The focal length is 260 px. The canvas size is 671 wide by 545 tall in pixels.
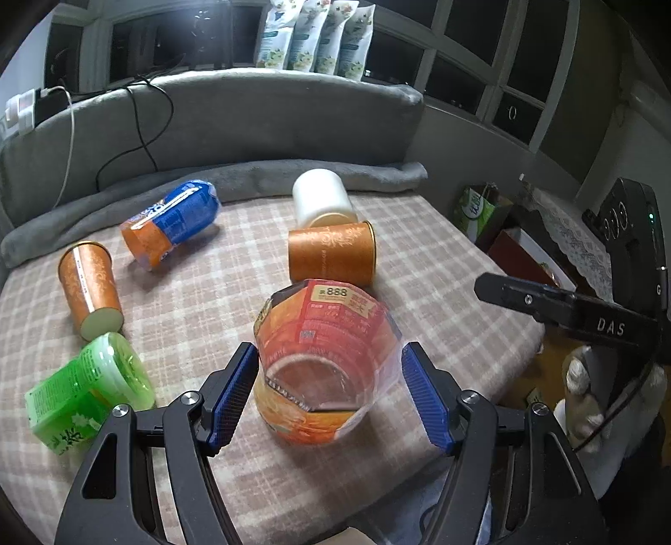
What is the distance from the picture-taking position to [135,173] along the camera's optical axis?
0.283 metres

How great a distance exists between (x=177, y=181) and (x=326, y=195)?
22.0 cm

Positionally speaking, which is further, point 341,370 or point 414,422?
point 414,422

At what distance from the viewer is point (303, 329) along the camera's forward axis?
0.123m

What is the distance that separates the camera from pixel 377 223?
398mm

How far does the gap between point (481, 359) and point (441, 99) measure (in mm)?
1627

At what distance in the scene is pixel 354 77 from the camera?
1.583 ft

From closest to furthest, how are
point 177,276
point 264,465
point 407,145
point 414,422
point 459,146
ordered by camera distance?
point 264,465 < point 414,422 < point 177,276 < point 407,145 < point 459,146

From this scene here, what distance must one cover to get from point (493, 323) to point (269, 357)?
29.8 centimetres

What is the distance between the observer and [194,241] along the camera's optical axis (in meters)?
0.293

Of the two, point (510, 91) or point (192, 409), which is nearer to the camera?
point (192, 409)

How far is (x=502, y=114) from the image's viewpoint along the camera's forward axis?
1.378 m

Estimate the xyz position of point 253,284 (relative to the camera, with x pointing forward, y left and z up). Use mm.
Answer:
(267, 87, -12)

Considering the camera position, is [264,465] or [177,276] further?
[177,276]

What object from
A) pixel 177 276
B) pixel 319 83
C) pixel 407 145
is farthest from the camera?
pixel 407 145

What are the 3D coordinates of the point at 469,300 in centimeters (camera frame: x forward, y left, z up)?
(31.2, -17.9, -3.6)

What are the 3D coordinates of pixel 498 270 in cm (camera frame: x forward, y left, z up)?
(36.6, -26.8, 0.5)

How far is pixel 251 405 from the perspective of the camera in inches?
6.95

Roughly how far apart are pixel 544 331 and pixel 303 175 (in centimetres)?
43.3

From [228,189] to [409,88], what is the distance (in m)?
0.409

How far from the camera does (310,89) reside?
330 millimetres

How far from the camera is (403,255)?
1.158 ft

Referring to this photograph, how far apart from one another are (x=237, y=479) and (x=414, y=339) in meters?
0.210
